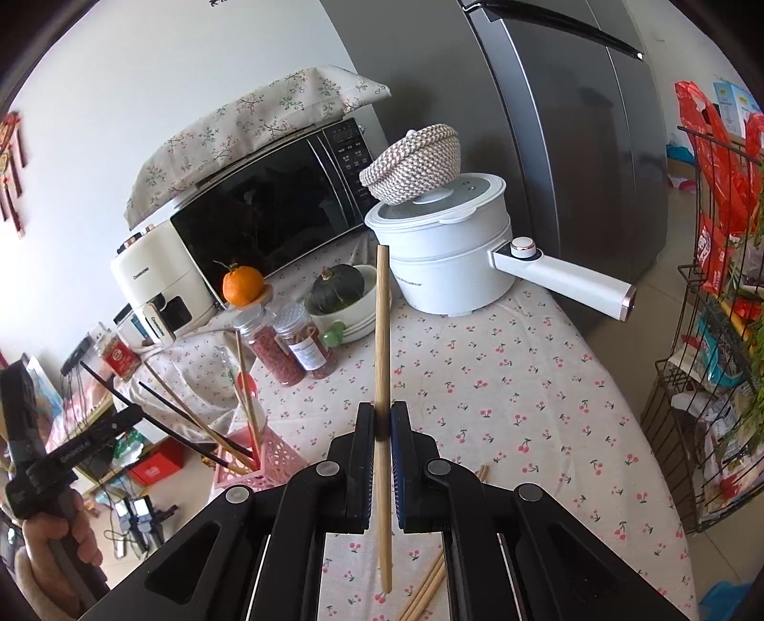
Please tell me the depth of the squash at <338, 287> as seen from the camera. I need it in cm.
49.1
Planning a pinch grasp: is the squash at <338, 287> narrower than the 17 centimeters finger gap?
Yes
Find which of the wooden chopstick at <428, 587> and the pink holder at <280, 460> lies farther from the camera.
pink holder
